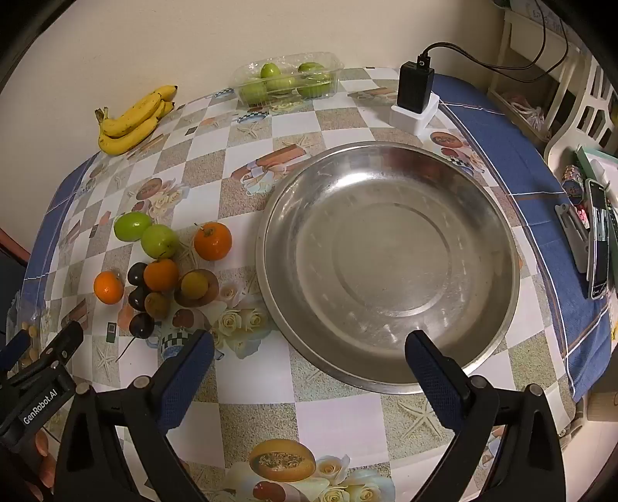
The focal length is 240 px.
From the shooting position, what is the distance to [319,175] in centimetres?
22.5

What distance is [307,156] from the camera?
0.266 meters

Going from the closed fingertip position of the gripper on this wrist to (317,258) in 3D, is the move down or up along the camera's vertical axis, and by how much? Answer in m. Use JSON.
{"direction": "up", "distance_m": 0.043}

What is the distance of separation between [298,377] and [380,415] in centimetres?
7.3

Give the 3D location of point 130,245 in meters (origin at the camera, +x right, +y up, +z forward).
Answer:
(-0.237, 0.028, 0.251)

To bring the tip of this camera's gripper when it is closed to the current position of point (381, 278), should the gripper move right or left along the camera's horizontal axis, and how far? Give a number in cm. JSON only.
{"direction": "right", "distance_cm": 6.2}

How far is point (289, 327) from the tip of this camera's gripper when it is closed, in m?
0.032

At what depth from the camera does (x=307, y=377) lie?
0.172 meters

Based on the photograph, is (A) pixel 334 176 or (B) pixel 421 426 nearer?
(B) pixel 421 426

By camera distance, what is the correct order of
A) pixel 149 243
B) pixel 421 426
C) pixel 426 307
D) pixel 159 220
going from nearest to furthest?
pixel 421 426 → pixel 426 307 → pixel 149 243 → pixel 159 220

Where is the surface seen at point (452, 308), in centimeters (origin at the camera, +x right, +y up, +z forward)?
(12.7, -3.8, 17.9)

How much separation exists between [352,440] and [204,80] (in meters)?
0.646

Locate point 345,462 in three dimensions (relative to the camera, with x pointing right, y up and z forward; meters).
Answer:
(0.029, -0.152, 0.136)

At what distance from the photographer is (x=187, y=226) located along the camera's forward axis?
24.6 centimetres

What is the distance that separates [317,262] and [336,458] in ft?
0.554

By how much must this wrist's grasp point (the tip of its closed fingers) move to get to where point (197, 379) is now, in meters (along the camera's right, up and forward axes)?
(-0.046, -0.009, -0.049)

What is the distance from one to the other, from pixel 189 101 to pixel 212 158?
29.6 cm

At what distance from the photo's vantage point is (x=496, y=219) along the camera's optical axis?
0.571 feet

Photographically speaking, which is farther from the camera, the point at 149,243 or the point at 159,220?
the point at 159,220

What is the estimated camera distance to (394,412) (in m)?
0.151

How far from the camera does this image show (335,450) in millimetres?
142

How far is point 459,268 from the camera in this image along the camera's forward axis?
0.191 m

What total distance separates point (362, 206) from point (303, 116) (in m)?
0.193

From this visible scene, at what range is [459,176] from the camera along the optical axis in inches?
7.80

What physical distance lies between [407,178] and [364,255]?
10.6cm

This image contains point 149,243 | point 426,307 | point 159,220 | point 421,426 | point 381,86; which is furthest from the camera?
point 381,86

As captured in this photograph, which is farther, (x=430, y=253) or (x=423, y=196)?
(x=423, y=196)
